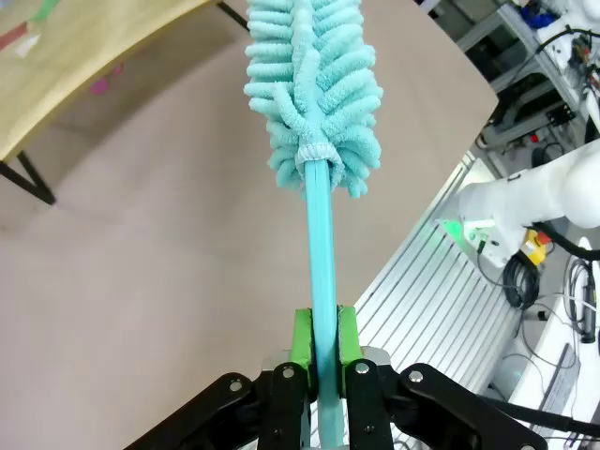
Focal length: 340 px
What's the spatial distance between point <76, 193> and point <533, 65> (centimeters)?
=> 179.7
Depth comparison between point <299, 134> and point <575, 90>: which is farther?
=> point <575, 90>
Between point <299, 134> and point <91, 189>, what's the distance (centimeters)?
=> 37.1
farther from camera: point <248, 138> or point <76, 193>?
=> point <248, 138>
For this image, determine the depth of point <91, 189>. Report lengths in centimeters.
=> 38.2
